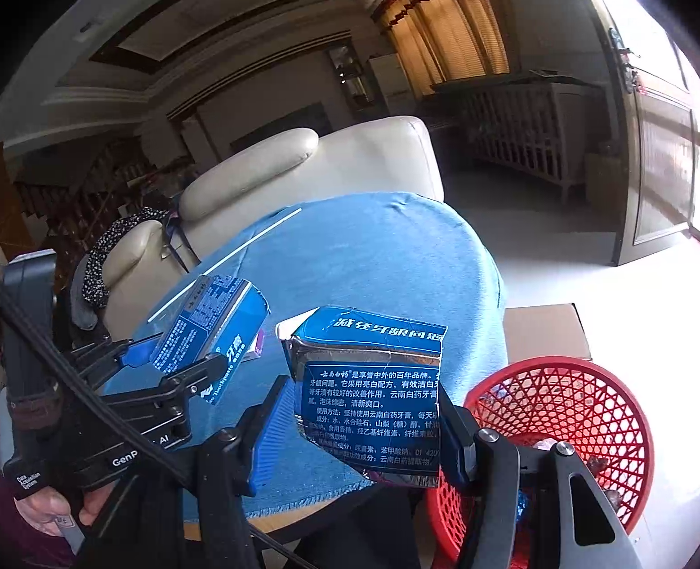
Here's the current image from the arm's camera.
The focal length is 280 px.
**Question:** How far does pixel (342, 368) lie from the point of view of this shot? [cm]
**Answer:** approx. 11cm

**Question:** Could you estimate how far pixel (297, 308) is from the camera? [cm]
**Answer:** approx. 39cm

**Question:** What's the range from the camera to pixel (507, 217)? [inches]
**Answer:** approx. 60in

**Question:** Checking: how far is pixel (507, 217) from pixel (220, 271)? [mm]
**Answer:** approx. 1627mm

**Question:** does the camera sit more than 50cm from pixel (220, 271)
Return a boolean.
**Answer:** true

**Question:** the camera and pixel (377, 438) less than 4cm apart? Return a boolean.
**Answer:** false

